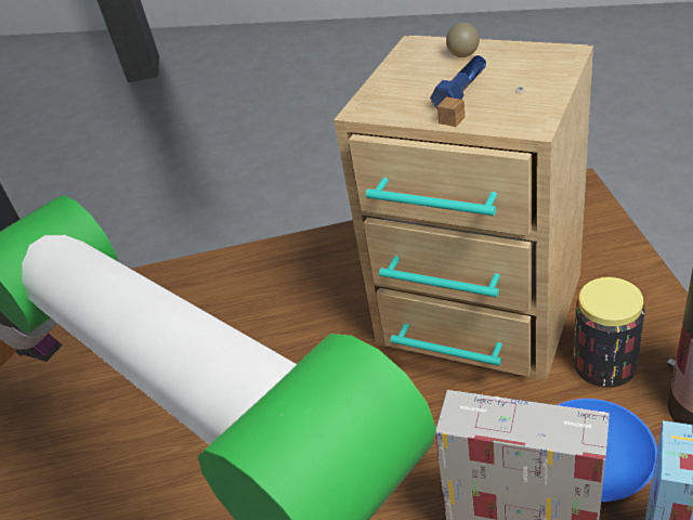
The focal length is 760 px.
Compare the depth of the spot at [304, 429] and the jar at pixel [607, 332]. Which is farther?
the jar at pixel [607, 332]

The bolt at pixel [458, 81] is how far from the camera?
34.4in

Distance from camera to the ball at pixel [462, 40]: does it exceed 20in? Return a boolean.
true

